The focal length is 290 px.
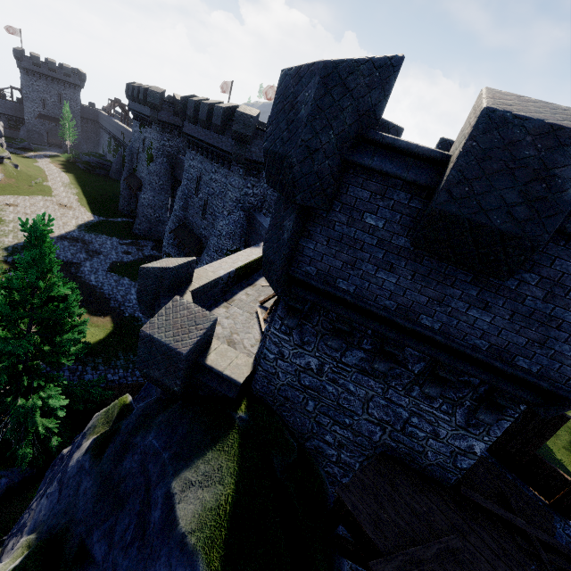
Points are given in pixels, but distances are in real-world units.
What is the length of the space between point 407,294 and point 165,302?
23.8ft

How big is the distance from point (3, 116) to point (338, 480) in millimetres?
93602

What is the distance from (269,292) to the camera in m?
14.1

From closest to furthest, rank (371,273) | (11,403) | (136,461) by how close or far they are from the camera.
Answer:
1. (371,273)
2. (136,461)
3. (11,403)

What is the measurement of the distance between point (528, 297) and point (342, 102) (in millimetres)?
3836

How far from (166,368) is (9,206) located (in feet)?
135

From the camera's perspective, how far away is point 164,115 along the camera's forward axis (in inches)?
1308

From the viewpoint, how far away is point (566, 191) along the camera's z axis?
10.6ft

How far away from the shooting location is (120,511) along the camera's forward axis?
6.79 metres

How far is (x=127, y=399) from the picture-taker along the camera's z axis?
9750 mm

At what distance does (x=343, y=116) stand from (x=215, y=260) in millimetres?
20726

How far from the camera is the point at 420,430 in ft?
19.4

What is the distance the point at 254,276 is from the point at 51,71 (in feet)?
262

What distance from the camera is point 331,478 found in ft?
23.7

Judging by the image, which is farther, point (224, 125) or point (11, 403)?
point (224, 125)

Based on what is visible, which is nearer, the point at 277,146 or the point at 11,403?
the point at 277,146

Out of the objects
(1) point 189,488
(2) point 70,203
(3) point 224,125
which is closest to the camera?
(1) point 189,488

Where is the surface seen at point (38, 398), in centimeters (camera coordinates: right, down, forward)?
(-923, 422, 1068)

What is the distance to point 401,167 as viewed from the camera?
416 cm

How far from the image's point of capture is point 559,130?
3.10 m

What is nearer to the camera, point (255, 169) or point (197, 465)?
point (197, 465)

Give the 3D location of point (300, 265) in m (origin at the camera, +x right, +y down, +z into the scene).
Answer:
(0.27, -0.37, 5.22)

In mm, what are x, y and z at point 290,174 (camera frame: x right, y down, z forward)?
(73, -1660, 4266)
